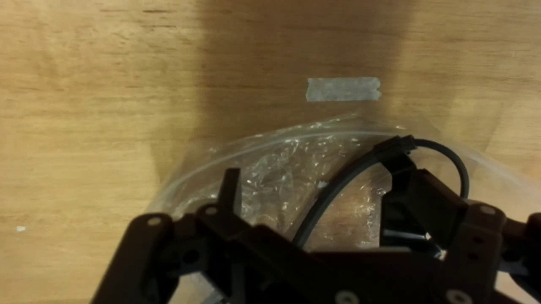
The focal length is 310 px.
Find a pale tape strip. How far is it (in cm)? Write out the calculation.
Pixel: (343, 89)
Opposite edges: (306, 90), (379, 88)
Span in pixels = sqrt((379 - 306)**2 + (90 - 88)**2) = 73 px
Physical span ~ 4.0 cm
Depth = focal length * physical span / span in pixels = 310 * 4.0 / 73 = 17.0 cm
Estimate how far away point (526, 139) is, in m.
0.197
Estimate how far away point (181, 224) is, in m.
0.114
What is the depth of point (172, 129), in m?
0.171
